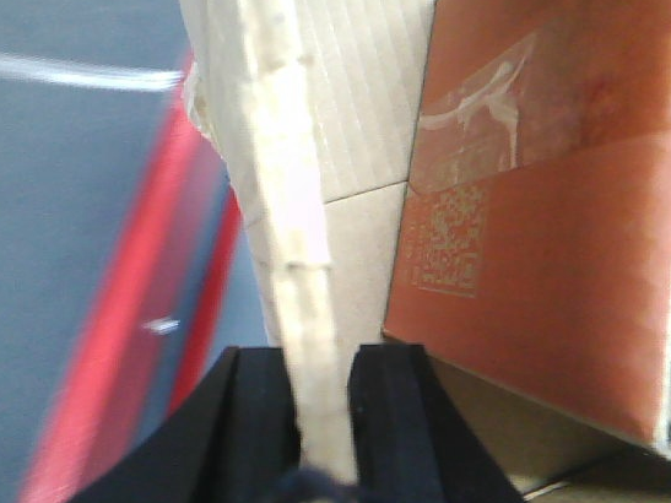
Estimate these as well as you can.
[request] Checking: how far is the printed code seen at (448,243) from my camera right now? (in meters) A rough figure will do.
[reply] 0.24 m
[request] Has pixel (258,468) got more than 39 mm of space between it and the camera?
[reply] yep
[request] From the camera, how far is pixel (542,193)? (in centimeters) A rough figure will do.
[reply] 19 cm
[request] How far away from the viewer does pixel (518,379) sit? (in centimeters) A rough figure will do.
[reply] 19 cm
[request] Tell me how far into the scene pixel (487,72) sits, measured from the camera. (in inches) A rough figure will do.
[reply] 9 in
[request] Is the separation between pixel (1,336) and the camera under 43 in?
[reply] yep
